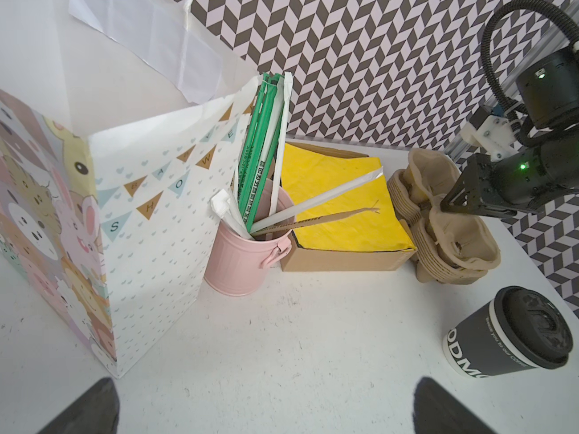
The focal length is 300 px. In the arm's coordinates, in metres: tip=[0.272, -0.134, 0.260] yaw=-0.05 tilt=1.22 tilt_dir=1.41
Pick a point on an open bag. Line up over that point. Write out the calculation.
Open bag: pixel (151, 231)
Where the gripper would land: below the picture
Offset right in the picture ≈ -0.052 m
Offset up in the picture ≈ 0.092 m
Picture right, in the arm's axes = (cos(yaw), sin(yaw)) = (cos(-0.05), sin(-0.05)) = (0.999, -0.050)
Picture up, in the arm's axes = (-sin(yaw), cos(yaw)) = (0.050, 0.999)
Move = offset right * picture right + offset up * picture up = -0.052 * (0.999, -0.050) + 0.092 * (0.050, 0.999) = (-0.047, 0.095) m
Goal = tip + move = (0.272, -0.134) + (-0.047, 0.095) = (0.225, -0.039) m
Distance to move = sqrt((-0.047)^2 + 0.095^2) = 0.106 m
Lined up to begin with (within 0.02 m)? 0.106 >= 0.02, so no
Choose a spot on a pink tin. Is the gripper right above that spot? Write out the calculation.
Pink tin: pixel (239, 263)
Where the gripper would land: below the picture
Offset right in the picture ≈ 0.030 m
Offset up in the picture ≈ 0.172 m
Picture right, in the arm's axes = (cos(yaw), sin(yaw)) = (cos(-0.05), sin(-0.05)) = (0.999, -0.050)
Picture up, in the arm's axes = (-sin(yaw), cos(yaw)) = (0.050, 0.999)
Move = offset right * picture right + offset up * picture up = 0.030 * (0.999, -0.050) + 0.172 * (0.050, 0.999) = (0.039, 0.170) m
Goal = tip + move = (0.272, -0.134) + (0.039, 0.170) = (0.311, 0.036) m
Distance to move = sqrt(0.039^2 + 0.170^2) = 0.174 m
Lined up (within 0.02 m)? 0.174 >= 0.02, so no
